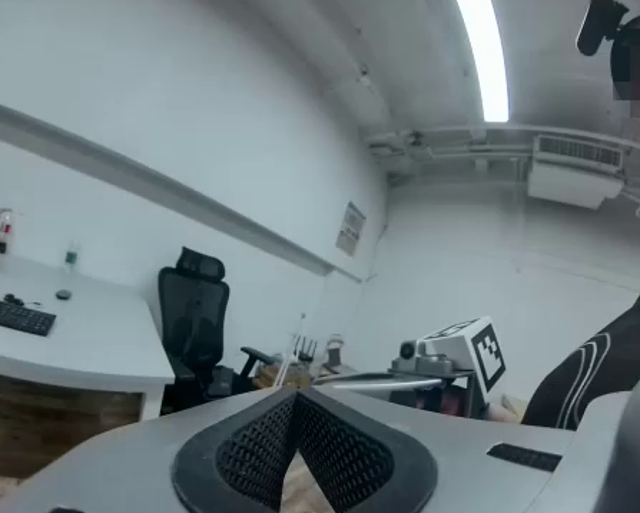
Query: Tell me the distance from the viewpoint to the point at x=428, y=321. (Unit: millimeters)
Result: 2283
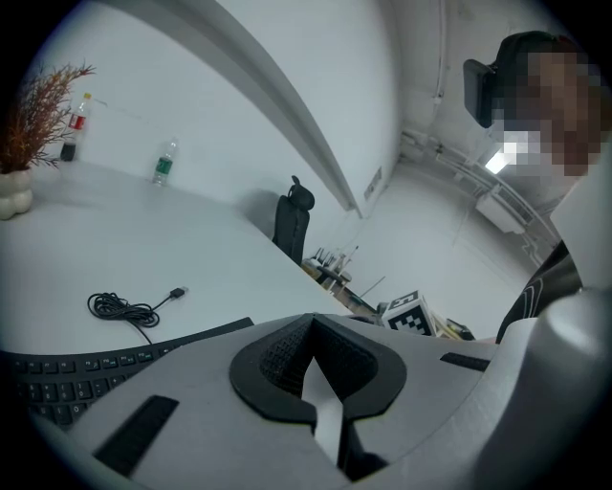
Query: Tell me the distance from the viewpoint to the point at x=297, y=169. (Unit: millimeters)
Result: 1066
